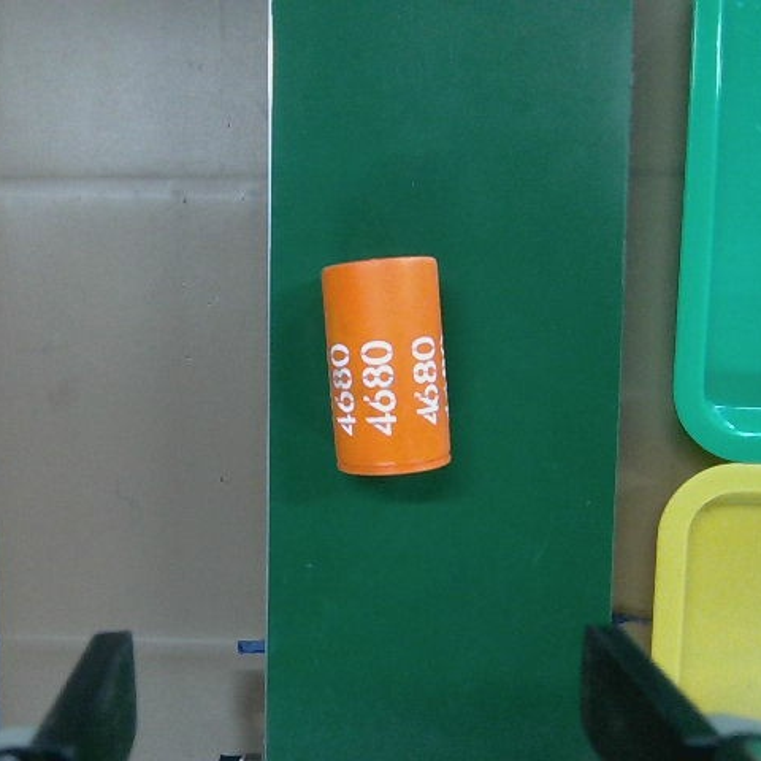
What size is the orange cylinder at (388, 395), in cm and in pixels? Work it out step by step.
Real size ≈ 8.2 cm
Edges: (378, 258), (394, 473)
Size in the image = √((394 − 378)² + (473 − 258)²) = 216 px
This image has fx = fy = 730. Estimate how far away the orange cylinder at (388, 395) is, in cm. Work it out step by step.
Distance = focal length × real size / size in the image = 730 × 8.2 / 216 = 27.7 cm
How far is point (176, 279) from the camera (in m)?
0.384
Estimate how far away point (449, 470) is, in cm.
31.2
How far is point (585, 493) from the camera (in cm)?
31.2
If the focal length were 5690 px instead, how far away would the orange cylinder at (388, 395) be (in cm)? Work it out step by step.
Distance = focal length × real size / size in the image = 5690 × 8.2 / 216 = 216.0 cm
